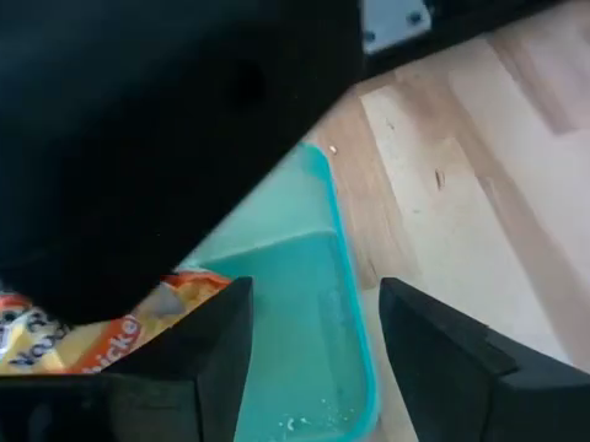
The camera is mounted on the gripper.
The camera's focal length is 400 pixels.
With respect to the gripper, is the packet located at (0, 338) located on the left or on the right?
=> Left.
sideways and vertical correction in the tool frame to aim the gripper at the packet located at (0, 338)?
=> 5.2 inches left, 1.9 inches down.
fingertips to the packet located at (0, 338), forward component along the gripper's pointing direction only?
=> 1.8 inches.
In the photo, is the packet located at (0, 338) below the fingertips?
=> Yes.
